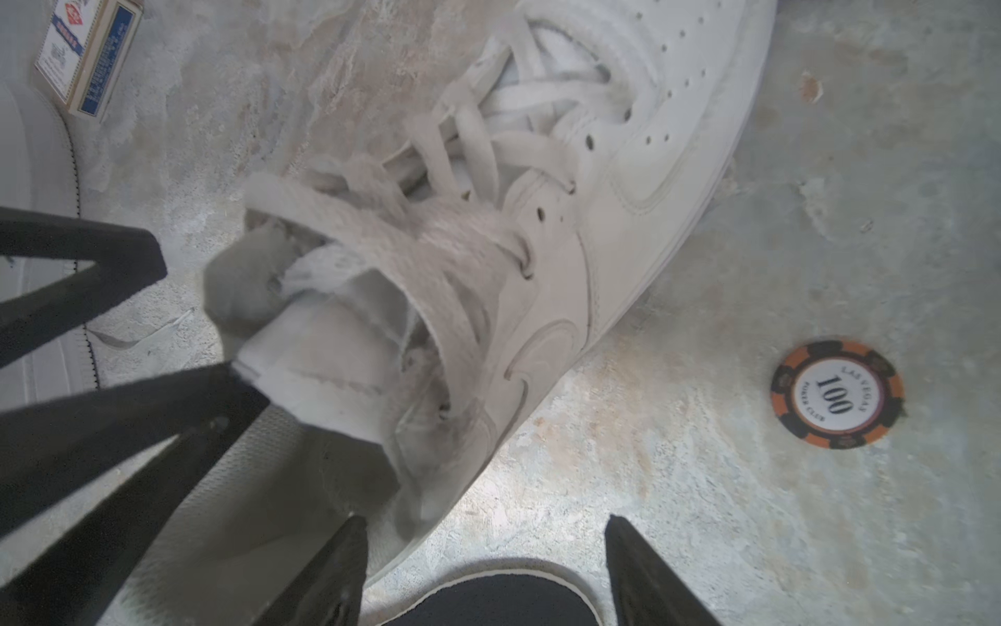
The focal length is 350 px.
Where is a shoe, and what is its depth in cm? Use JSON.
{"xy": [610, 81], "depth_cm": 10.9}
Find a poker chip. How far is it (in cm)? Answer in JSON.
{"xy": [835, 383], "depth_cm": 13.8}
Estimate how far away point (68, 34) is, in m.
0.256
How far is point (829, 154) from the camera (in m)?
0.136
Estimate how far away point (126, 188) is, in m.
0.273
